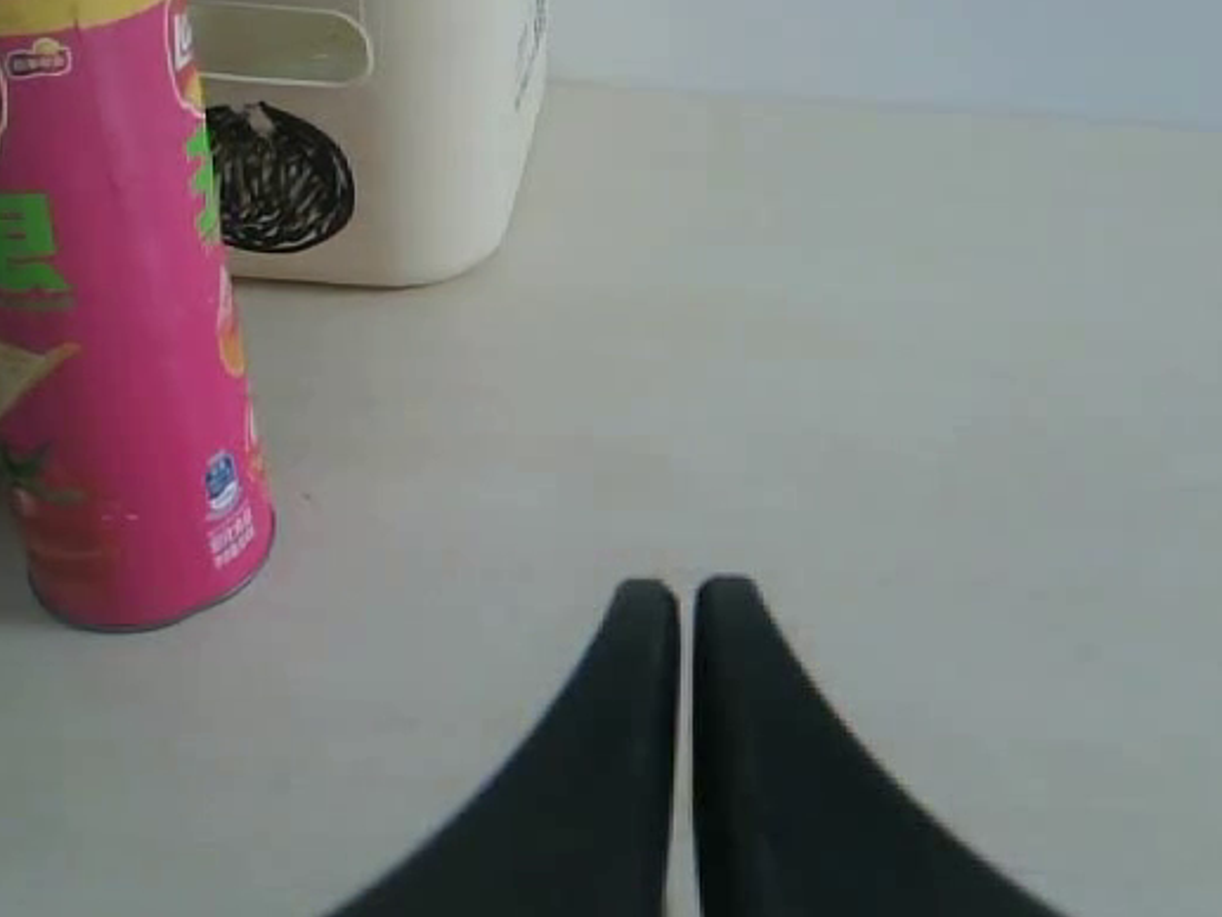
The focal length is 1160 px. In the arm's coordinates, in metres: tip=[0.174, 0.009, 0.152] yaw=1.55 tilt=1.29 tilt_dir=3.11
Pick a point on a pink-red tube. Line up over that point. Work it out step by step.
Pink-red tube: at (93, 303)
Spot straight below the gripper: below the picture
Offset right in the picture ≈ -0.134 m
Offset up in the picture ≈ 0.142 m
Picture right, in the arm's axes = (cos(yaw), sin(yaw)) = (cos(1.55), sin(1.55)) = (0.021, 1.000)
Picture up, in the arm's axes = (-sin(yaw), cos(yaw)) = (-1.000, 0.021)
Move = offset right × picture right + offset up × picture up = -0.134 × (0.021, 1.000) + 0.142 × (-1.000, 0.021) = (-0.145, -0.131) m
Goal = tip + move = (0.174, 0.009) + (-0.145, -0.131) = (0.029, -0.122) m
Length of the move = √((-0.145)² + (-0.131)²) = 0.195 m
Lined up to begin with (within 0.02 m)? 0.195 ≥ 0.02, so no
